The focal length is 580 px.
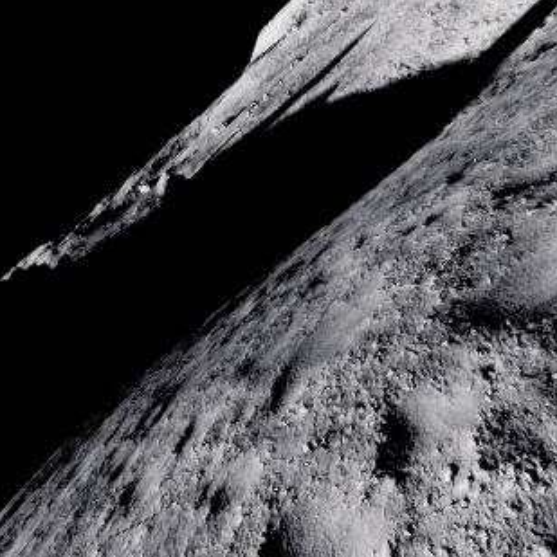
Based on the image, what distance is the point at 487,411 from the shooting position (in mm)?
3536

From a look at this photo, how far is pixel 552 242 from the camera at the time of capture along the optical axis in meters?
4.51

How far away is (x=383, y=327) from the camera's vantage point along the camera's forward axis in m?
5.48

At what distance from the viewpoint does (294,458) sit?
4809 millimetres

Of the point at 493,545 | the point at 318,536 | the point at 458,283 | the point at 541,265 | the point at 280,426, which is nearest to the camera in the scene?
the point at 493,545

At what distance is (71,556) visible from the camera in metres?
7.41

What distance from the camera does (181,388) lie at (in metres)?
9.97

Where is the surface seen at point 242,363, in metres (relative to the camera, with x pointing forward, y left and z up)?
(8.36, 0.53, -1.12)

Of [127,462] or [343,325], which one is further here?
[127,462]

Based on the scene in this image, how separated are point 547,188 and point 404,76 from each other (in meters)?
39.4

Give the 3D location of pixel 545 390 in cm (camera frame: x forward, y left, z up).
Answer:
(331, -143, -57)

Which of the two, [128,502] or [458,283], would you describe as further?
[128,502]

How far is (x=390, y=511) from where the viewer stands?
11.7 ft

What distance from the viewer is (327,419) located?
4.90 metres

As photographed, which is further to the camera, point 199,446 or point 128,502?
point 128,502

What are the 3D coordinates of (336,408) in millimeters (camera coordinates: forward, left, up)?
(4924, -454, -1008)

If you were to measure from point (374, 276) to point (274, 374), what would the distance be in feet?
5.51

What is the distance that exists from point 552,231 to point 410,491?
7.81 ft

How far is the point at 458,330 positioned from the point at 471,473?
1339mm

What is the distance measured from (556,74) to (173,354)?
1052 centimetres

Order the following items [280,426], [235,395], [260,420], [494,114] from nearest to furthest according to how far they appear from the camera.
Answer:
[280,426], [260,420], [235,395], [494,114]

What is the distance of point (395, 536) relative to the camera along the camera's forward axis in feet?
11.1

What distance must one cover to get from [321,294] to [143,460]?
132 inches
